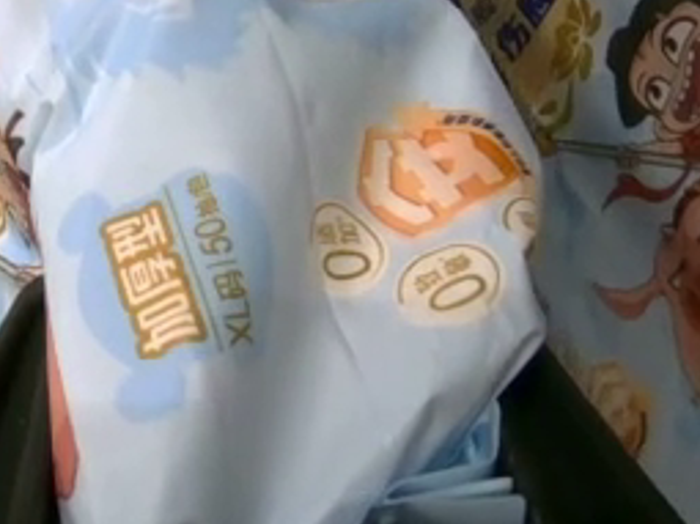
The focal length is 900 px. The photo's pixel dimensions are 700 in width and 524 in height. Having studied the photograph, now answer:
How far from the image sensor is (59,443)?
0.290 ft

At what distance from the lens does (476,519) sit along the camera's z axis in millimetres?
91

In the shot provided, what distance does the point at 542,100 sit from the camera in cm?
20.3

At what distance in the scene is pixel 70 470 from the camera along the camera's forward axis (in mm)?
87

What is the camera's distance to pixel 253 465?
0.088 m

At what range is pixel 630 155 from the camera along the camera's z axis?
18.5cm

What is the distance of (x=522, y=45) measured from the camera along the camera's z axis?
0.205 meters

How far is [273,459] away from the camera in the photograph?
0.293 ft

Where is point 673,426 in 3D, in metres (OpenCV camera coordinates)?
(0.061, 0.032, 0.184)

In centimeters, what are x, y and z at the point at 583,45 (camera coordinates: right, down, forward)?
(4.5, -4.2, 19.2)

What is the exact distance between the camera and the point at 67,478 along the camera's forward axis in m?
0.088

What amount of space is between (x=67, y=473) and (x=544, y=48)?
147 millimetres

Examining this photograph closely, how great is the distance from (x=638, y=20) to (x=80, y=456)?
0.452 ft

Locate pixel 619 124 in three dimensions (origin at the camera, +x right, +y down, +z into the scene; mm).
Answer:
(50, -26, 187)
